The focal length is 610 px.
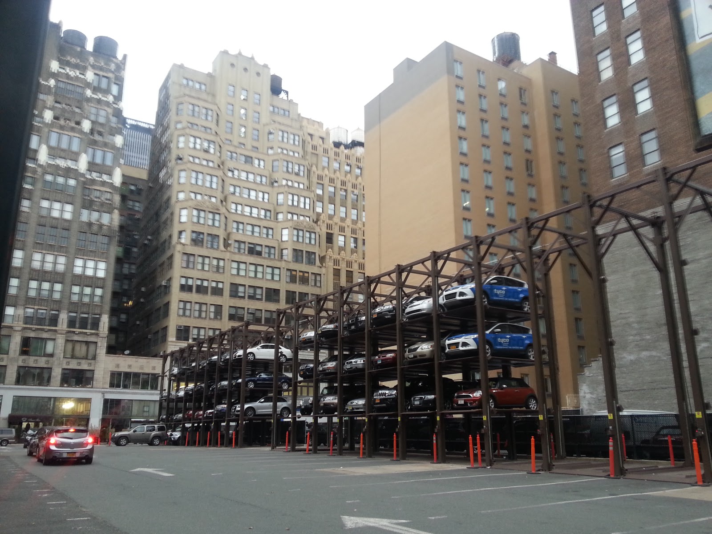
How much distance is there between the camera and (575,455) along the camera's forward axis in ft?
85.5

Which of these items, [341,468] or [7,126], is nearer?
[7,126]

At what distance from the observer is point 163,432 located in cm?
4925

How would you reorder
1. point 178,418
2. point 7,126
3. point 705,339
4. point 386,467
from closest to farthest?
point 7,126 < point 386,467 < point 705,339 < point 178,418

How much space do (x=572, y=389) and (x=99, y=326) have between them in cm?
5452

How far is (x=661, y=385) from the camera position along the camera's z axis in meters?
34.2

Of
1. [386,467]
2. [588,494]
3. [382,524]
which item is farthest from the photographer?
[386,467]

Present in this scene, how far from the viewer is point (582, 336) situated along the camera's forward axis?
57.2 meters

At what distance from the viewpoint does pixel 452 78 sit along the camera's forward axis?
61.2m

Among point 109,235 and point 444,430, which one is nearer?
point 444,430

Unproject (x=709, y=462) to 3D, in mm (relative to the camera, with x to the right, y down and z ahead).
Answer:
(9020, 4996, 15492)

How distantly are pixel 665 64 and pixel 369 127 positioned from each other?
40.5 m

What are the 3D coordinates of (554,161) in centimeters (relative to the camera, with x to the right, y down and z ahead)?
(2121, -1131, 6488)

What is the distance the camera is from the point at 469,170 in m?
59.6

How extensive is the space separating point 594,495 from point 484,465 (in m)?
8.96

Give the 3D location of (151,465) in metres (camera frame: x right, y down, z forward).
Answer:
(-7.61, 7.38, 22.53)

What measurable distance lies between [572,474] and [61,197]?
73402 millimetres

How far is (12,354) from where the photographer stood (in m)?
67.9

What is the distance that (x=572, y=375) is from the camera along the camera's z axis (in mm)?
55500

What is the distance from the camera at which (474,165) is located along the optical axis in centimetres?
6003

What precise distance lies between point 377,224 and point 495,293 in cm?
4433

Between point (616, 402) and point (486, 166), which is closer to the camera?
point (616, 402)

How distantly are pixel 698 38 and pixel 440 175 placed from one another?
38134 mm
